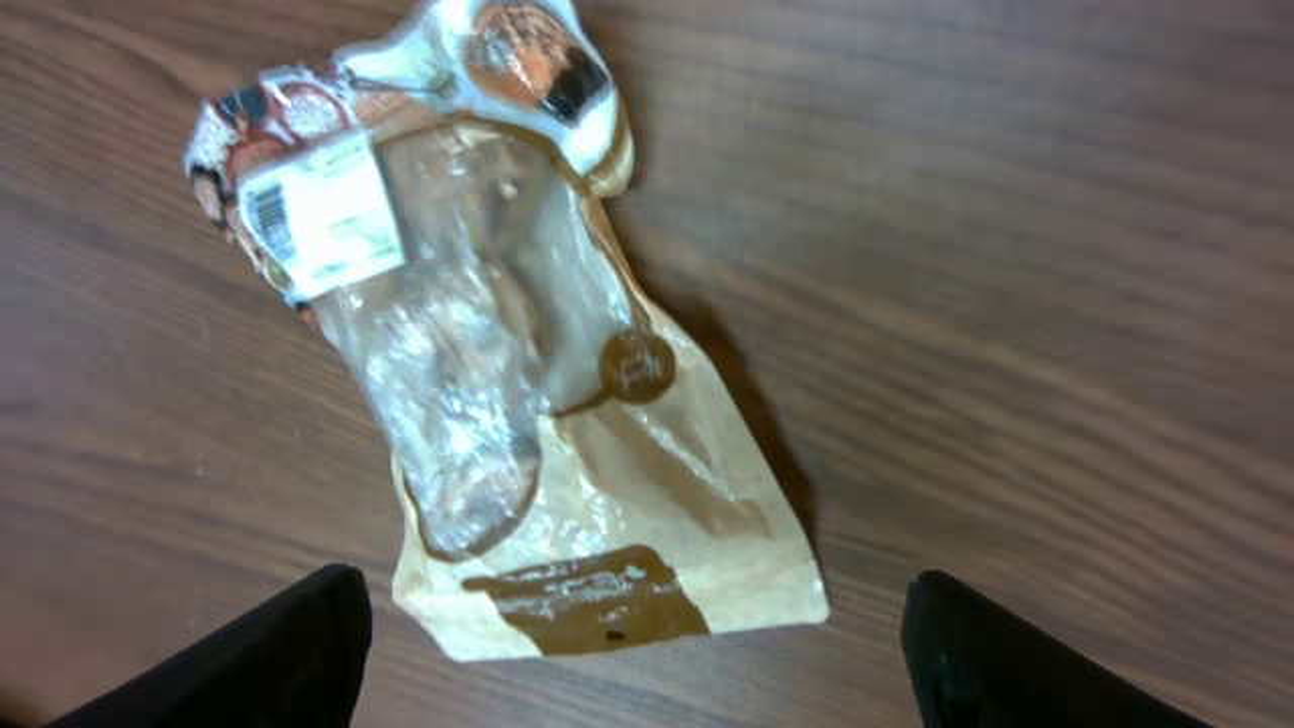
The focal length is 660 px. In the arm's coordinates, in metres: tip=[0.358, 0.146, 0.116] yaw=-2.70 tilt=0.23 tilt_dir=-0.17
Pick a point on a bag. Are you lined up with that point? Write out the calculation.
Bag: pixel (407, 168)
Spot straight below the gripper: (710, 373)
Gap right in the image ≈ -0.089 m
Gap up in the image ≈ 0.058 m
Image right, in the arm's axes = (cos(yaw), sin(yaw)) = (cos(-2.70), sin(-2.70)) = (-0.904, -0.427)
Image up, in the arm's axes = (-sin(yaw), cos(yaw)) = (0.427, -0.904)
Move = gap right · image right + gap up · image up = -0.089 · (-0.904, -0.427) + 0.058 · (0.427, -0.904) = (0.105, -0.014) m
New position = tip + move = (0.358, 0.146) + (0.105, -0.014) = (0.463, 0.132) m
Distance to move = √(0.105² + (-0.014)²) = 0.106 m
Lined up (within 0.02 m)? 0.106 ≥ 0.02, so no
